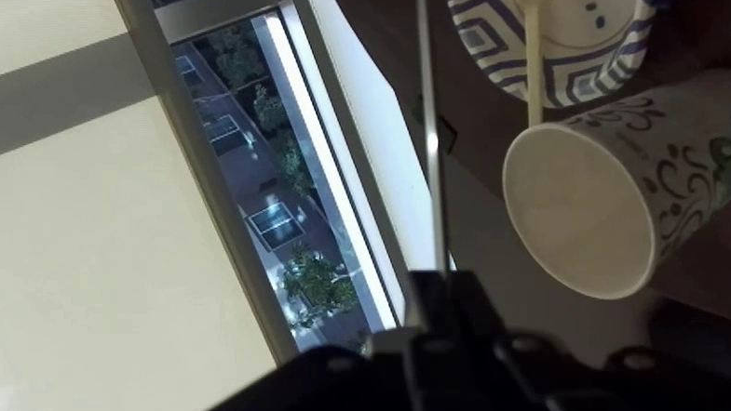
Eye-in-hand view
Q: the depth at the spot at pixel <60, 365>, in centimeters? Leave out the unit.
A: 80.7
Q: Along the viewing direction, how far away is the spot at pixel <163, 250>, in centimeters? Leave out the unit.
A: 87.0
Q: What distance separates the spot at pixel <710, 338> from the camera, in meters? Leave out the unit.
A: 0.487
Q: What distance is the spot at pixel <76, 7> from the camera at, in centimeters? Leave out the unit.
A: 81.1
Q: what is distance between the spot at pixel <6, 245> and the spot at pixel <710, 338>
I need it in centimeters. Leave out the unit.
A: 72.0
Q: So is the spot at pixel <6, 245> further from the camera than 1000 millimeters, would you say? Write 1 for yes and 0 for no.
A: 0
